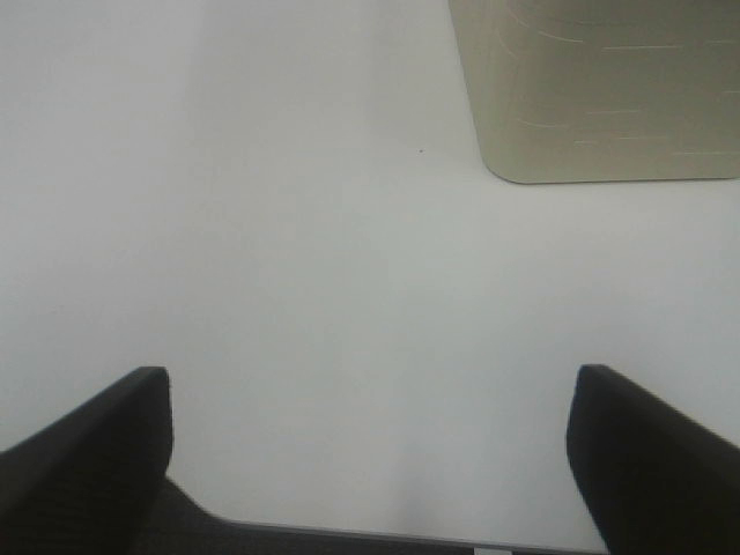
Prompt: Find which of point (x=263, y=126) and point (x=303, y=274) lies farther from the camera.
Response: Point (x=263, y=126).

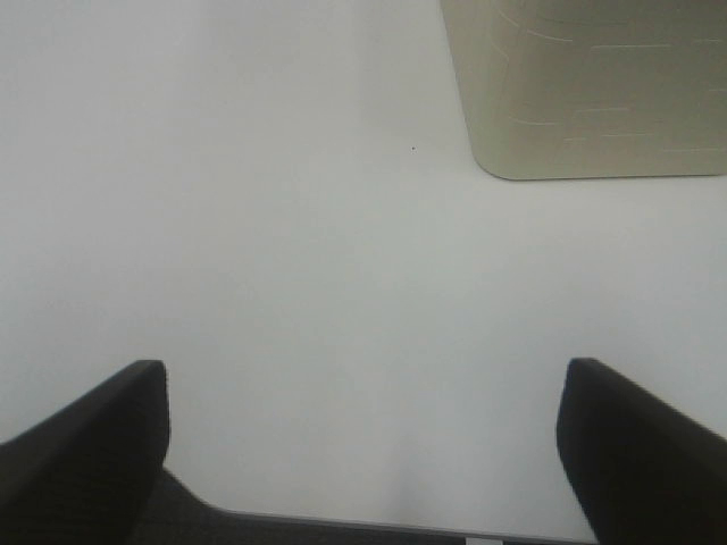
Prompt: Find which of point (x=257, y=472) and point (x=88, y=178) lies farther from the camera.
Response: Point (x=88, y=178).

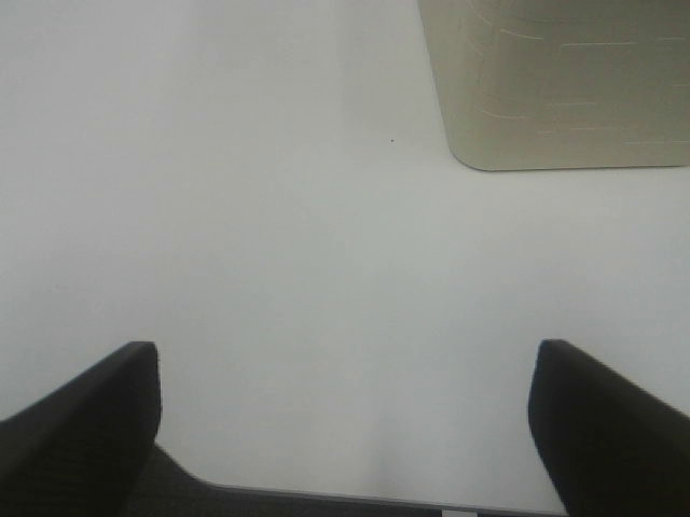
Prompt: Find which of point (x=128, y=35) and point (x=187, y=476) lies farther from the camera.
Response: Point (x=128, y=35).

